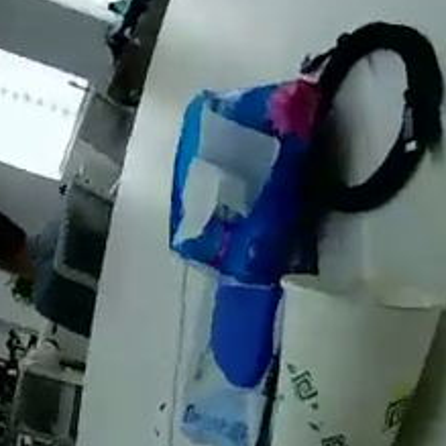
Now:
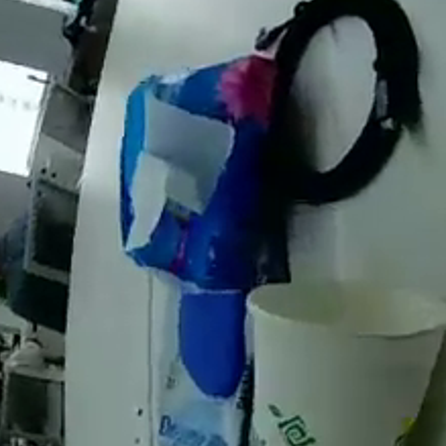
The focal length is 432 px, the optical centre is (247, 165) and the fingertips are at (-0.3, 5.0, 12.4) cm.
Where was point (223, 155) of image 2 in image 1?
[268, 165]
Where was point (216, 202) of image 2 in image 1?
[260, 206]
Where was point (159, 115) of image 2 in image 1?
[214, 126]
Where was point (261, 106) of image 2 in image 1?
[303, 125]
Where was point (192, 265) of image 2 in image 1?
[232, 262]
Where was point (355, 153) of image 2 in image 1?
[383, 170]
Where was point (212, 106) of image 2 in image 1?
[261, 122]
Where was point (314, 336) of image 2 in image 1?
[327, 301]
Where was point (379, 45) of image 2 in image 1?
[410, 77]
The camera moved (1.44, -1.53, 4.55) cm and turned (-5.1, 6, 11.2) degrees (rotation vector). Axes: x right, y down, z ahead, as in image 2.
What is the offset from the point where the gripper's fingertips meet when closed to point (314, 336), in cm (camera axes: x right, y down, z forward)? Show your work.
Match in image 1: (327, 301)
Lens distortion: significant, but it mostly cancels in the depth
With the camera's turn undone = (327, 301) rotated by (5.1, -6, -11.2) degrees = (300, 245)
Shift in y = 245 − 336 = -91 px
Pixels from centre = 245 − 165 = 80 px
Depth = (focal length × move down − pixels from centre × move ahead) / shift = (432 × (-1.53) − 80 × 4.55) / (-91) = (-660.96 − 364) / (-91) = -1024.96 / (-91) = 11.3 cm
Right of the camera ≈ 1.9 cm
Down from the camera ≈ 4.7 cm
Offset = (right, down, depth) − fingertips = (1.9, 4.7, 11.3) − (-0.3, 5.0, 12.4) = (2.2, -0.3, -1.1) cm
Between the fingers? maybe
